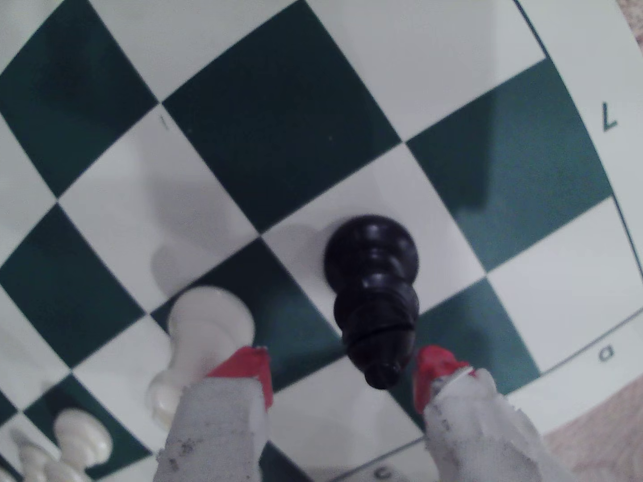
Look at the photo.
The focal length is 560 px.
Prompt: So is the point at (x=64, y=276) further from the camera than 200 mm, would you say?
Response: No.

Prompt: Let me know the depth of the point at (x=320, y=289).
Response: 128 mm.

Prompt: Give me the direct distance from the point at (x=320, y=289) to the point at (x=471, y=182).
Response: 42 mm.

